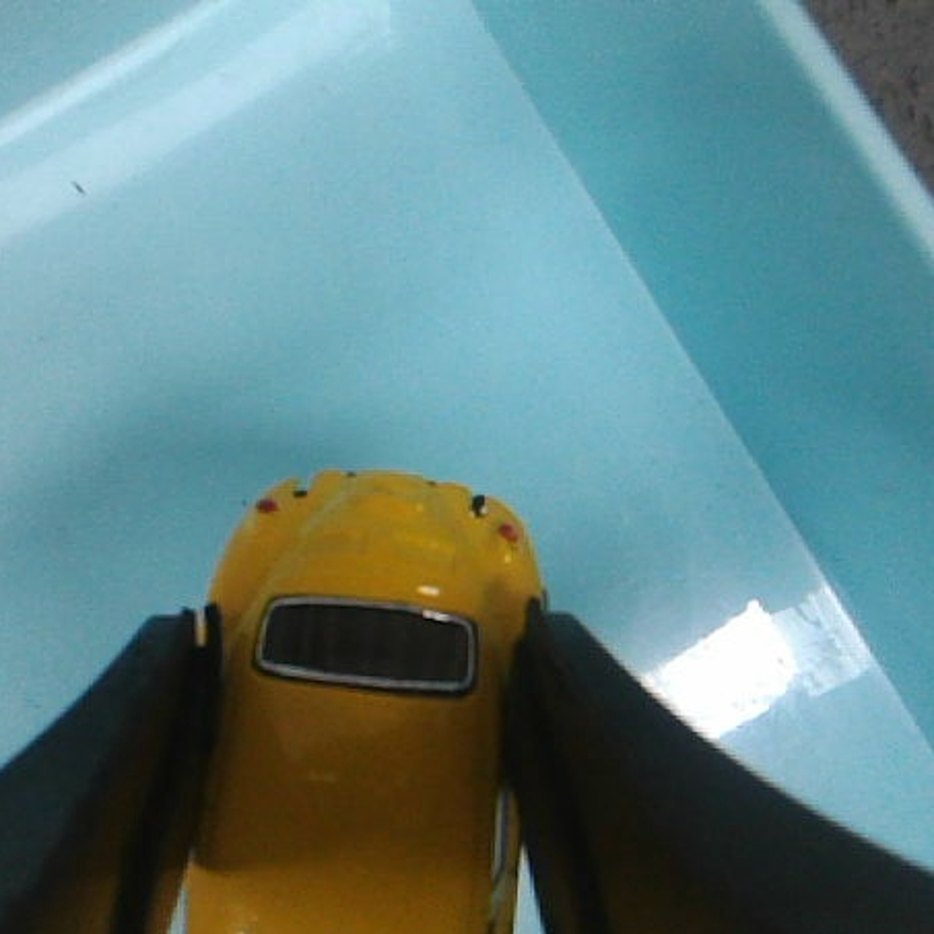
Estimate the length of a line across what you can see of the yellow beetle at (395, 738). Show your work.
Actual span ~ 3.2 cm
Edges: (221, 725), (500, 747)
Span in the image = sqrt((500 - 221)**2 + (747 - 725)**2) = 280 px
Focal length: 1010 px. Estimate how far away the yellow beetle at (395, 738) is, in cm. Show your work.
Distance from the camera = focal length * actual span / span in the image = 1010 * 3.2 / 280 = 11.5 cm
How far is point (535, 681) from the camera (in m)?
0.109
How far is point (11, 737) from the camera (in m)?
0.241
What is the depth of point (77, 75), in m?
0.253
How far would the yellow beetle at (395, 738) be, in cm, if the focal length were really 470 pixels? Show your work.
Distance from the camera = focal length * actual span / span in the image = 470 * 3.2 / 280 = 5.4 cm
